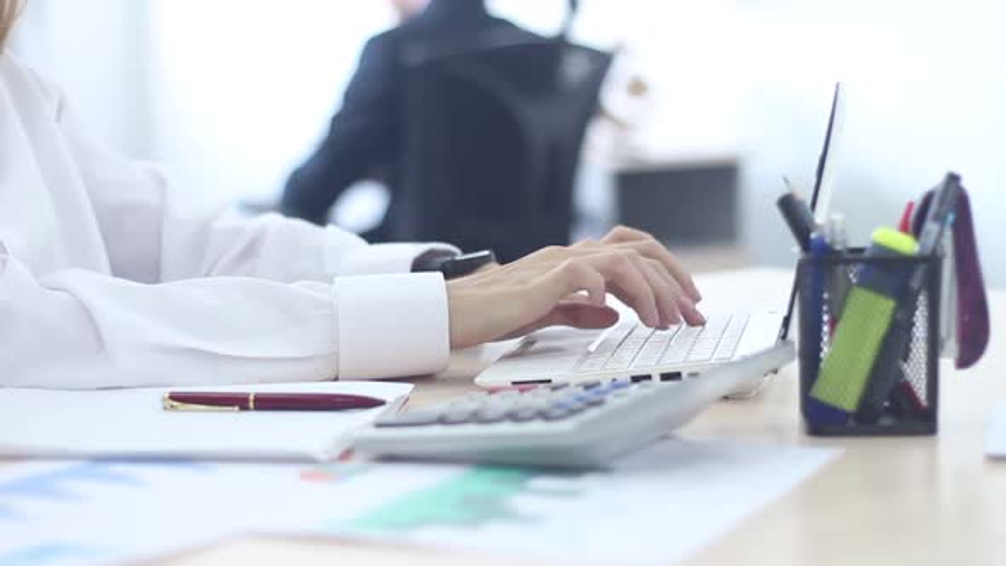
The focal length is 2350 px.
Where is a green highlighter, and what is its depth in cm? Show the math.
Pixel: (861, 329)
Edges: (824, 423), (901, 232)
Apparent size = sqrt((901 - 824)^2 + (423 - 232)^2) = 206 px
Actual size: about 11.2 cm
Distance = focal length * actual size / apparent size = 2350 * 11.2 / 206 = 127.8 cm
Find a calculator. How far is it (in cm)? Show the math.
Pixel: (561, 418)
Edges: (357, 449), (790, 357)
Apparent size = sqrt((790 - 357)^2 + (449 - 357)^2) = 443 px
Actual size: about 23.0 cm
Distance = focal length * actual size / apparent size = 2350 * 23.0 / 443 = 122.0 cm
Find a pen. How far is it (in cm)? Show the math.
Pixel: (265, 401)
Edges: (164, 401), (382, 403)
Apparent size = sqrt((382 - 164)^2 + (403 - 401)^2) = 218 px
Actual size: about 12.8 cm
Distance = focal length * actual size / apparent size = 2350 * 12.8 / 218 = 138.0 cm
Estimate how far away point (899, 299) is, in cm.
128.5
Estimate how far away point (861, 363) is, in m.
1.28
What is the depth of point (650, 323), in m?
1.55
